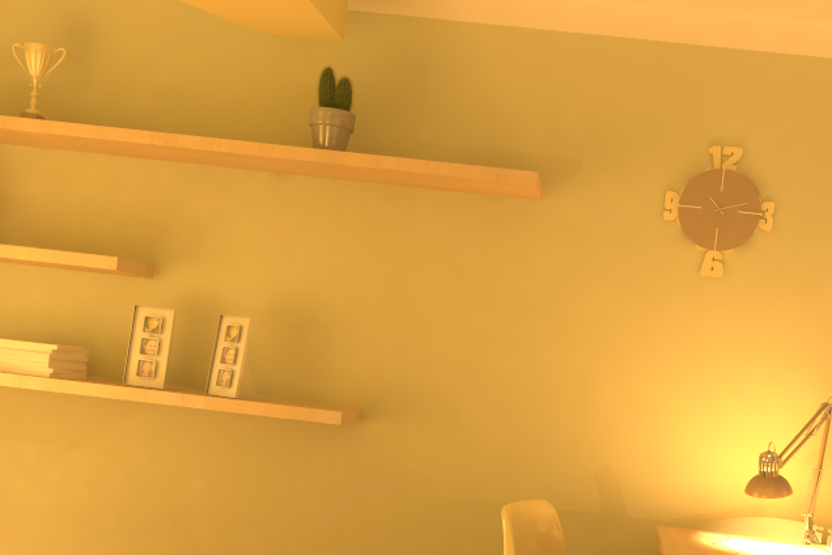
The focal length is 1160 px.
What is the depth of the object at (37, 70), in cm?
379.0
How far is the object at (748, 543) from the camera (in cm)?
355.2
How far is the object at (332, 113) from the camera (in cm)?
370.4
